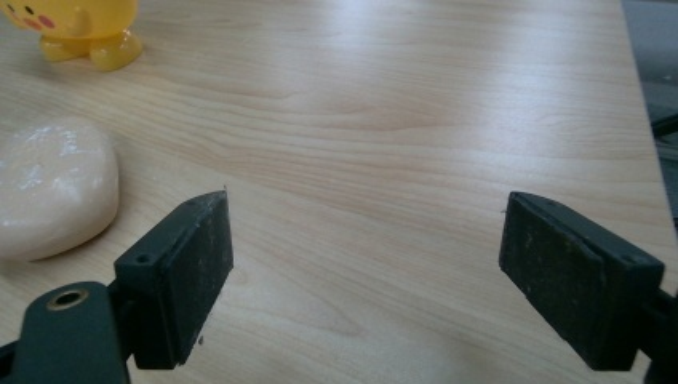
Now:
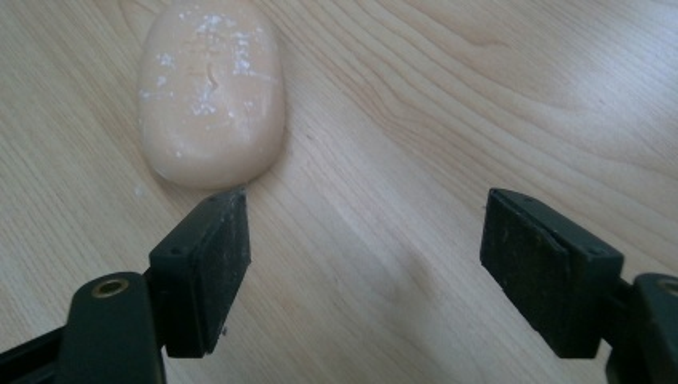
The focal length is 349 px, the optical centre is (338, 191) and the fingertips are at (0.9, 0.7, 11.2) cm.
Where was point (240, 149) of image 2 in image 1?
[68, 203]
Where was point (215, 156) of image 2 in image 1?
[41, 215]
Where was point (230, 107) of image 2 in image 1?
[55, 175]
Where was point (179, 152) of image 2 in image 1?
[7, 221]
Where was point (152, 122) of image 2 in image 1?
out of view
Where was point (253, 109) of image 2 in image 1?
[79, 173]
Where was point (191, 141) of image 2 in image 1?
[16, 211]
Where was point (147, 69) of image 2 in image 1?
out of view
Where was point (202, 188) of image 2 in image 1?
[34, 257]
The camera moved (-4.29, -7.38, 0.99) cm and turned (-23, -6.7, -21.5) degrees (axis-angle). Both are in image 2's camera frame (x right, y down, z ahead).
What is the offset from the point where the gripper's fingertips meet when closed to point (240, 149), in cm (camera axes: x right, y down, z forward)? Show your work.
Match in image 1: (68, 203)
Lens distortion: small
With the camera's turn undone = (68, 203) rotated by (23, 6.7, 21.5) degrees = (140, -36)
Parallax in y = -36 - 149 = -185 px
Pixels from centre = -36 - 191 = -227 px
Depth = (focal length × move down - pixels from centre × move ahead) / parallax = (349 × (-7.38) - (-227) × 0.99) / (-185) = (-2575.62 - (-224.73)) / (-185) = -2350.89 / (-185) = 12.7 cm
Right of the camera = (x - centre x) × depth / focal length = (240 - 338) × 12.7 / 349 = -3.6 cm
Down from the camera = (y - centre y) × depth / focal length = (149 - 191) × 12.7 / 349 = -1.5 cm
From the fingertips = (right, down, depth) - fingertips = (-3.6, -1.5, 12.7) - (0.9, 0.7, 11.2) = (-4.5, -2.2, 1.5) cm
Between the fingers? no
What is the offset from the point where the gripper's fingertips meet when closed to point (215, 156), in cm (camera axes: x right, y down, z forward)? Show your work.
Match in image 1: (41, 215)
Lens distortion: small
With the camera's turn undone = (41, 215) rotated by (23, 6.7, 21.5) degrees = (114, -32)
Parallax in y = -32 - 156 = -188 px
Pixels from centre = -32 - 191 = -223 px
Depth = (focal length × move down - pixels from centre × move ahead) / parallax = (349 × (-7.38) - (-223) × 0.99) / (-188) = (-2575.62 - (-220.77)) / (-188) = -2354.85 / (-188) = 12.5 cm
Right of the camera = (x - centre x) × depth / focal length = (215 - 338) × 12.5 / 349 = -4.4 cm
Down from the camera = (y - centre y) × depth / focal length = (156 - 191) × 12.5 / 349 = -1.3 cm
From the fingertips = (right, down, depth) - fingertips = (-4.4, -1.3, 12.5) - (0.9, 0.7, 11.2) = (-5.3, -2.0, 1.3) cm
Between the fingers? no
